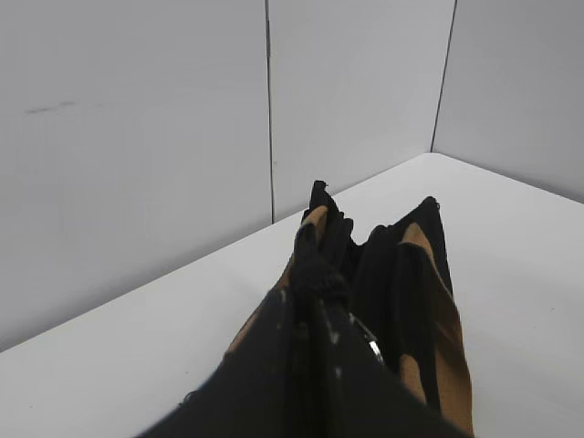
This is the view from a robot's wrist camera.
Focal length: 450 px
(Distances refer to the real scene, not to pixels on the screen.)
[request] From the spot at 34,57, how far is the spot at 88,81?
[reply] ~4.9 cm
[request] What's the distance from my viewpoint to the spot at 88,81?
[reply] ~42.7 cm
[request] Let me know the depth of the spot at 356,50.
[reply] ~66.0 cm
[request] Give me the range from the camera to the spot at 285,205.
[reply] ~68.8 cm
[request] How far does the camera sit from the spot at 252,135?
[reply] ~58.9 cm
